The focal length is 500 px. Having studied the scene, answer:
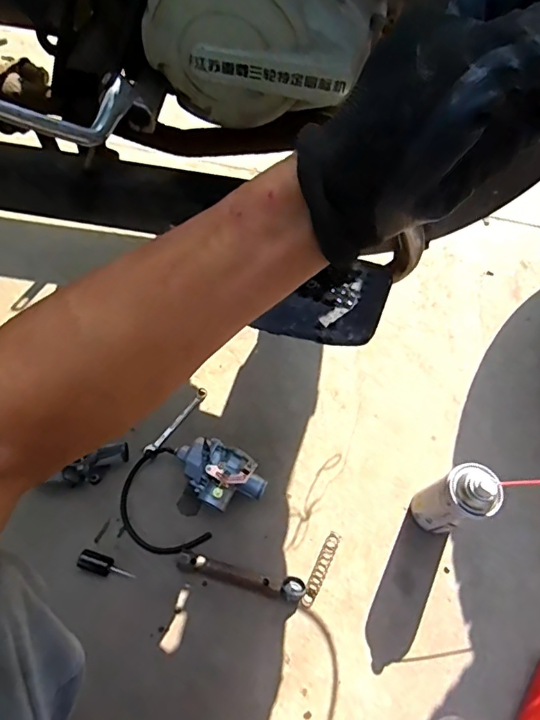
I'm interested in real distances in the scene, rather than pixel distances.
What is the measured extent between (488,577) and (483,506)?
181mm

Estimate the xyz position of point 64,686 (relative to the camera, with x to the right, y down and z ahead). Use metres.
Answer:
(-0.141, 0.224, 0.343)

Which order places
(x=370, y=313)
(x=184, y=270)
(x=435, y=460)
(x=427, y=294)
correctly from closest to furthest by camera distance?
(x=184, y=270) → (x=370, y=313) → (x=435, y=460) → (x=427, y=294)

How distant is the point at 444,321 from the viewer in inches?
34.09

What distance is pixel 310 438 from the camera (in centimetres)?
76.3

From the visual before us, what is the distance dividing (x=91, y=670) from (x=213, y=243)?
1.994 ft

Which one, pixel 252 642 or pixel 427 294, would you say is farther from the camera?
pixel 427 294

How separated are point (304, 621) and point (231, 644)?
0.320 feet

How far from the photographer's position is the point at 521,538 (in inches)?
28.08

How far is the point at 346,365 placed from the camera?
814 mm

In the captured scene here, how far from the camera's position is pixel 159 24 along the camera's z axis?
1.403ft

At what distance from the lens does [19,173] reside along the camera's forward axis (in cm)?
60.5

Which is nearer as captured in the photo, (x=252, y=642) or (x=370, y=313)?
(x=370, y=313)

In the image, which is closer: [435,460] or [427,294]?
[435,460]

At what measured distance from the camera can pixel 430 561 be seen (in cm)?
69.6

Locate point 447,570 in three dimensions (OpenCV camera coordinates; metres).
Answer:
(0.246, 0.292, 0.693)

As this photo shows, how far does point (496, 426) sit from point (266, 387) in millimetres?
372

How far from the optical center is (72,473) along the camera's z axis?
663mm

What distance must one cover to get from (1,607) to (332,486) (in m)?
0.519

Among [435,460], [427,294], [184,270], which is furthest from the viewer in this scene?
[427,294]

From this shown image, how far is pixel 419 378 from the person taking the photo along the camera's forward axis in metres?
0.819

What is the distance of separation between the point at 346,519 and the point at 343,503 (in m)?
0.022

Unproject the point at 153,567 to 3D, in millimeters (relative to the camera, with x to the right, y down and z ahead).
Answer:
(-157, 278, 671)
